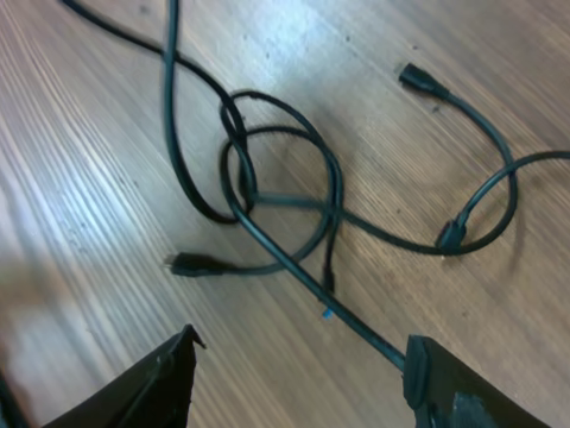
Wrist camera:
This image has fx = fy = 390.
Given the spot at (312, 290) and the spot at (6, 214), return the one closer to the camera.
spot at (312, 290)
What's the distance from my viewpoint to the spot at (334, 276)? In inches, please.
12
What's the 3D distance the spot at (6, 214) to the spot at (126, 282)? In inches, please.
6
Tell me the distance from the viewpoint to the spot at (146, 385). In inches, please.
3
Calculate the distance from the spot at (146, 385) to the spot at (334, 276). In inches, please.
10
